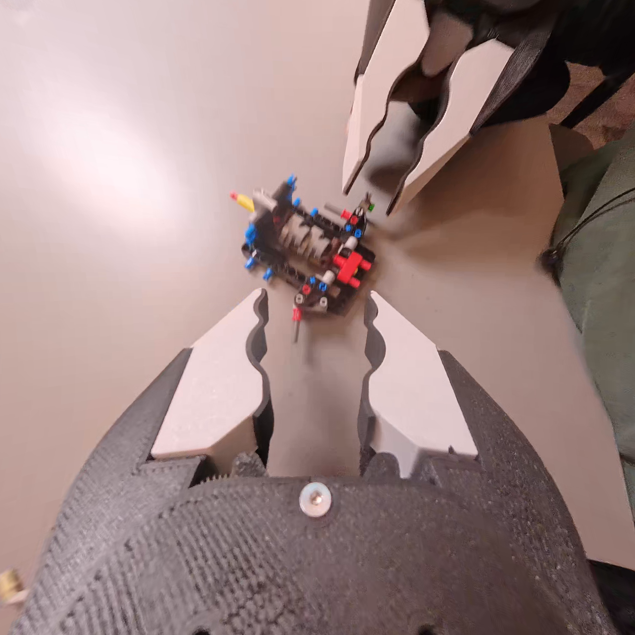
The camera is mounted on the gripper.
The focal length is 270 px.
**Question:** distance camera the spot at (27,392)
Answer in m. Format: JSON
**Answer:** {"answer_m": 0.164}

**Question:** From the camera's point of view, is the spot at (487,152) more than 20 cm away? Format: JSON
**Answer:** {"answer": true}

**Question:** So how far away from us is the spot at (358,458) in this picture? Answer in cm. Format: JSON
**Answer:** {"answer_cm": 18.2}

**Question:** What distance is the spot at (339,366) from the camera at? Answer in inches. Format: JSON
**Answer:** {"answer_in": 7.6}

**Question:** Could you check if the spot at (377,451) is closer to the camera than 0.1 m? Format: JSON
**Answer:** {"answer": true}

